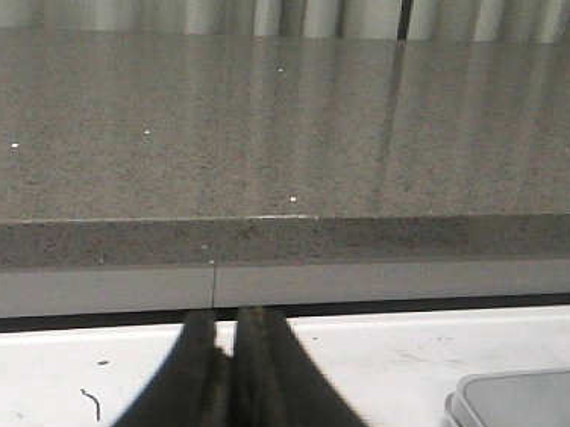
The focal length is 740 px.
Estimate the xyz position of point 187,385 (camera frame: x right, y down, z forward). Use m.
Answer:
(-0.013, 0.022, 0.096)

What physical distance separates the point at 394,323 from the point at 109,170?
0.274m

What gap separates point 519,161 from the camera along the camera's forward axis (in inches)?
29.03

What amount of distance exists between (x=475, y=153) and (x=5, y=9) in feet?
2.409

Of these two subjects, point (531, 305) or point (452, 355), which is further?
point (531, 305)

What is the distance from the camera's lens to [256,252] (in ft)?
1.924

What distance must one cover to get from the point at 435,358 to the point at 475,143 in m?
0.276

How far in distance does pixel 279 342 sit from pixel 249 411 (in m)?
0.011

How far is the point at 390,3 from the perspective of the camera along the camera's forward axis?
3.988 feet

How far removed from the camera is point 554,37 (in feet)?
4.272

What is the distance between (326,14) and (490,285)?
677 millimetres

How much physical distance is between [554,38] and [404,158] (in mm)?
721

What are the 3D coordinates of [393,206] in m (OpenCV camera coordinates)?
(0.088, -0.006, 0.613)

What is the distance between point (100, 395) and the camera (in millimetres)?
512

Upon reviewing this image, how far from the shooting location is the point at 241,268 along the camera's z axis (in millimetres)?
596

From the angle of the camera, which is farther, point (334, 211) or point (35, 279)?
point (334, 211)

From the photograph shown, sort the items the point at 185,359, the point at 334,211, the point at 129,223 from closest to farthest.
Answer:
the point at 185,359 → the point at 129,223 → the point at 334,211

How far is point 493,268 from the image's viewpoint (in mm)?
651

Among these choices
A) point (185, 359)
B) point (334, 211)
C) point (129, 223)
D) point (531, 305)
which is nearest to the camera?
point (185, 359)

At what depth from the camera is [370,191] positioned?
63.9 centimetres

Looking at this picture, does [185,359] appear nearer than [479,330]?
Yes

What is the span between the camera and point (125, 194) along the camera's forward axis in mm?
589

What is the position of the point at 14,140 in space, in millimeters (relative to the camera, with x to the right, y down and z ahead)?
(-250, -68, 672)
